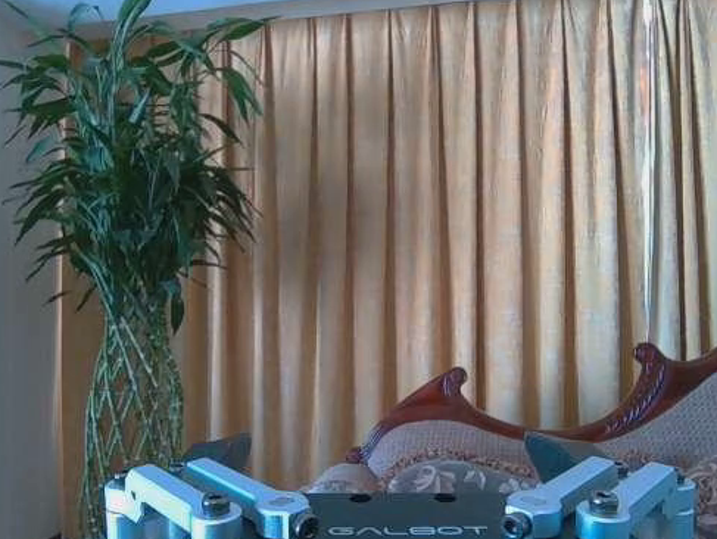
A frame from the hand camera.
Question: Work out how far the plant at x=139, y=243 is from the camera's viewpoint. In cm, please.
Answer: 178.2 centimeters.

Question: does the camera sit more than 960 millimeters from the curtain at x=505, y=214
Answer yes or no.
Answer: Yes.

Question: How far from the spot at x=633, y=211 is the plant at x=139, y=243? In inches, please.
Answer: 70.3 inches.

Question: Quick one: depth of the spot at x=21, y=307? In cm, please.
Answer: 241.9 centimeters.

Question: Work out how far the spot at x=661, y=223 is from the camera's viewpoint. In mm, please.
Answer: 2205 millimeters.

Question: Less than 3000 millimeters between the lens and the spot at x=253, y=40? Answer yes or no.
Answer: Yes.

